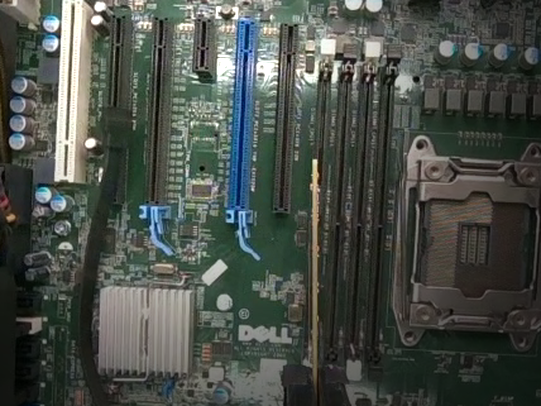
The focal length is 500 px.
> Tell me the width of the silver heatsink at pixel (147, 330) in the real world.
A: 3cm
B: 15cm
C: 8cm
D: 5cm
D
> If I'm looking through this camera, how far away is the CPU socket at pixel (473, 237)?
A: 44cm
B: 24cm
B
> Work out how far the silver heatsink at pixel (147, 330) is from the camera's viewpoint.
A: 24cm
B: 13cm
A
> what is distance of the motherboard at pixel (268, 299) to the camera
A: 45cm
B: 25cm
B
